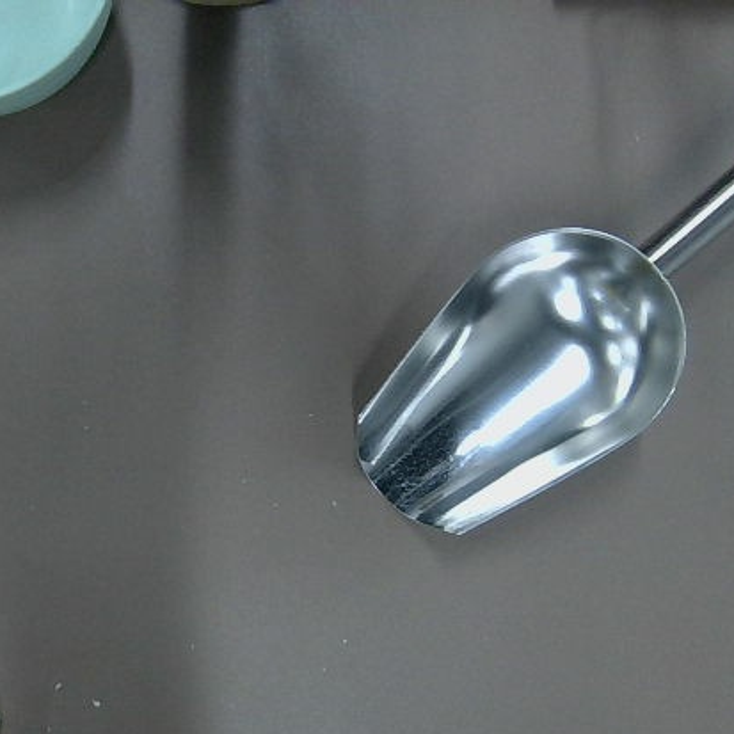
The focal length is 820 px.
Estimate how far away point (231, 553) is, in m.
0.382
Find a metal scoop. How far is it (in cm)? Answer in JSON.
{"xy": [548, 363], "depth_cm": 36.1}
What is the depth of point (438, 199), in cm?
38.9
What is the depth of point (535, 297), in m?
0.360
